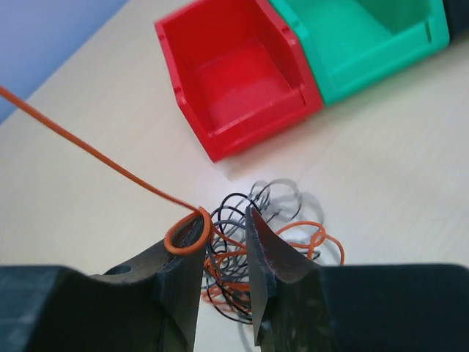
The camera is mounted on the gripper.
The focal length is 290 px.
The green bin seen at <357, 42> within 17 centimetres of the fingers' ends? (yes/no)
No.

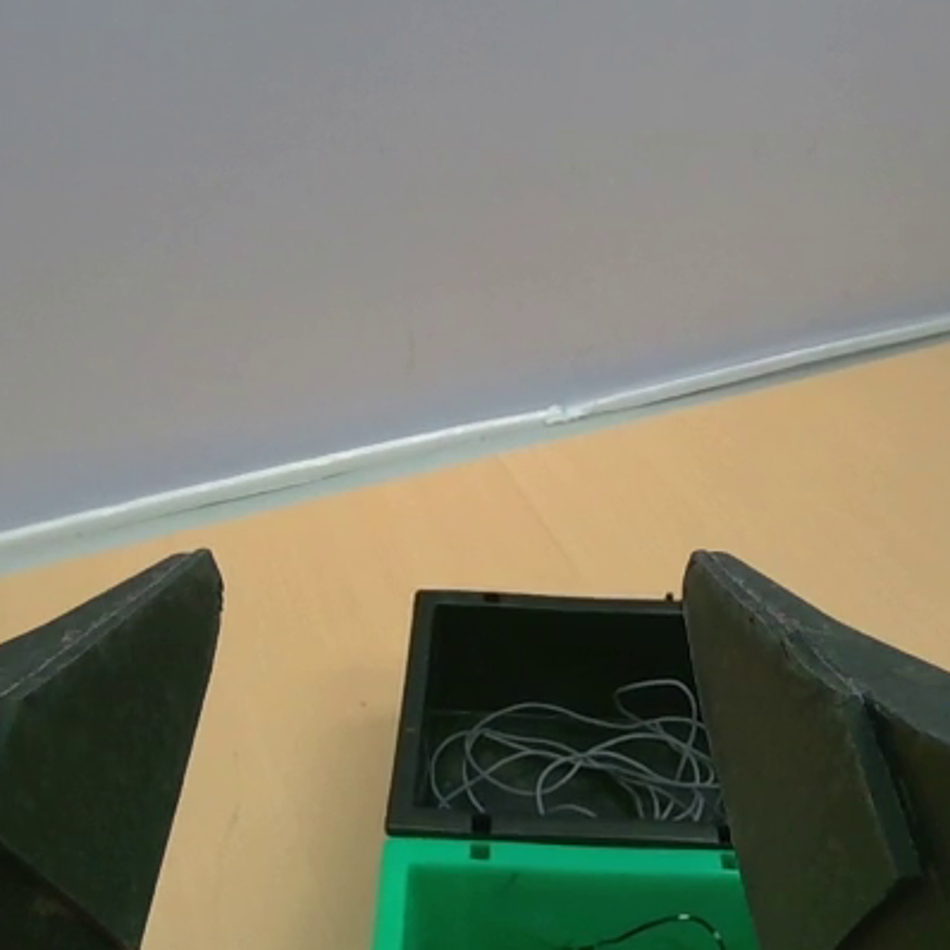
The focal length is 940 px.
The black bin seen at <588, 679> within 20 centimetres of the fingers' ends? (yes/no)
No.

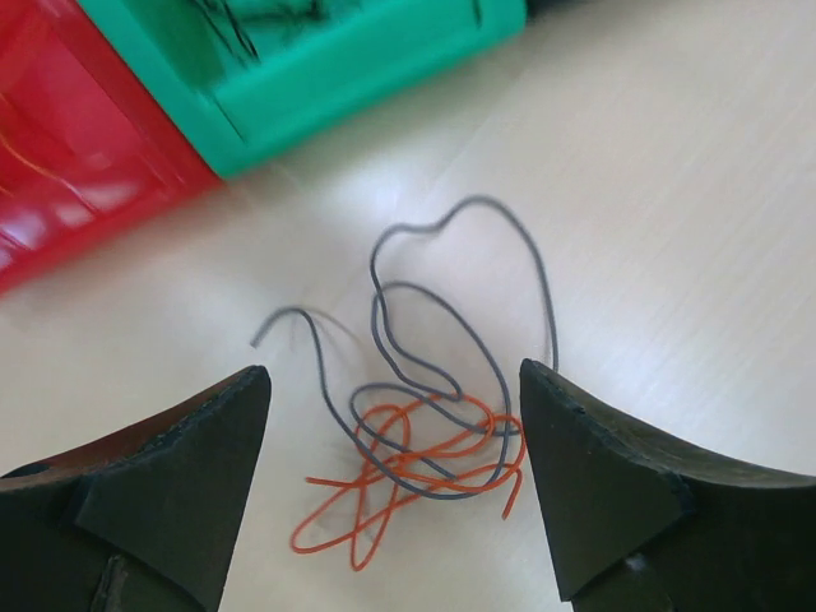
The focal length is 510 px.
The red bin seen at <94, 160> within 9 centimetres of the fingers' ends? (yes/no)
No.

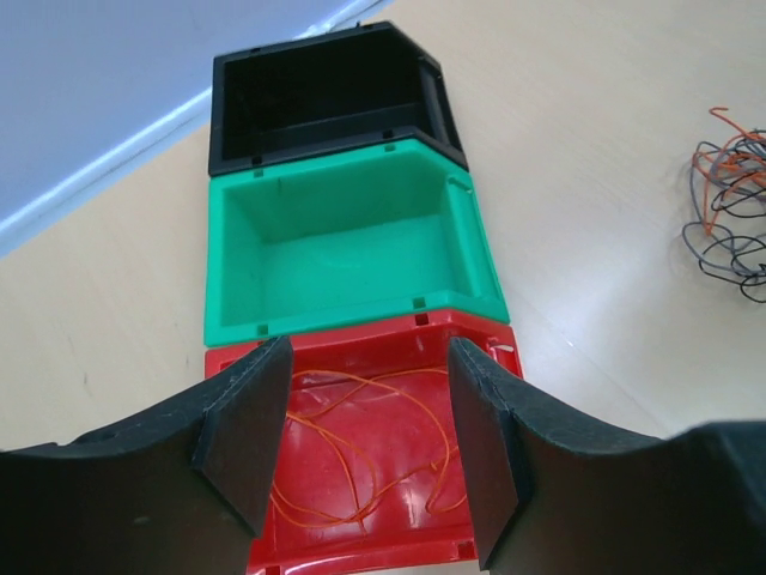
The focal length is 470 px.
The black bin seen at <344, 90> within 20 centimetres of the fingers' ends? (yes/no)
No.

